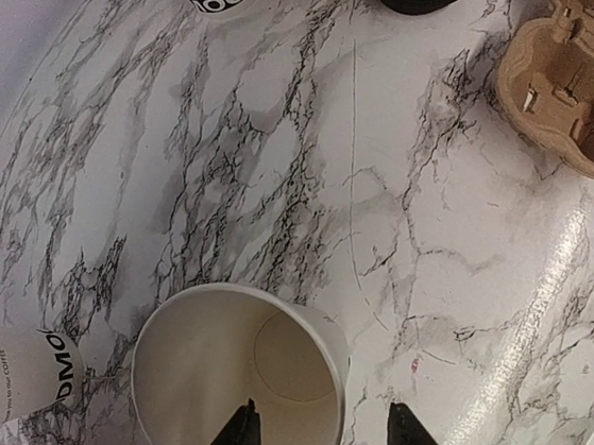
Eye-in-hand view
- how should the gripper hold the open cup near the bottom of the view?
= Grip it gently so the thin wall doesn't get crushed.
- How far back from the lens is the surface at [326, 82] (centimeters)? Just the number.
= 25.1
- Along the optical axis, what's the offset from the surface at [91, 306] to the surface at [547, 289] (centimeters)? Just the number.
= -8.9
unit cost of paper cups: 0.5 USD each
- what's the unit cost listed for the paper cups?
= The paper cups are listed at 0.5 USD each.
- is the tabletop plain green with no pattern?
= No, it's a white marble-look surface with dark grey veins.
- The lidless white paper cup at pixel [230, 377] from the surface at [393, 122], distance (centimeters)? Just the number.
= 19.0
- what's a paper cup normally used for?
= Holding drinks
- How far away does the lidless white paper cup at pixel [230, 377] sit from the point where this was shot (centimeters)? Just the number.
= 17.7
